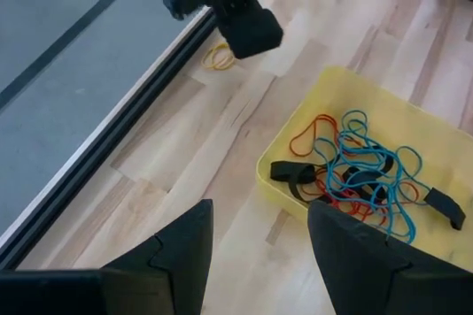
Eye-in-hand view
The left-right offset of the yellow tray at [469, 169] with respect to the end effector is 29.8 cm right.
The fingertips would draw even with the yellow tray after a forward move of 25.5 cm.
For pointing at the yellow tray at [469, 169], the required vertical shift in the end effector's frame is down.
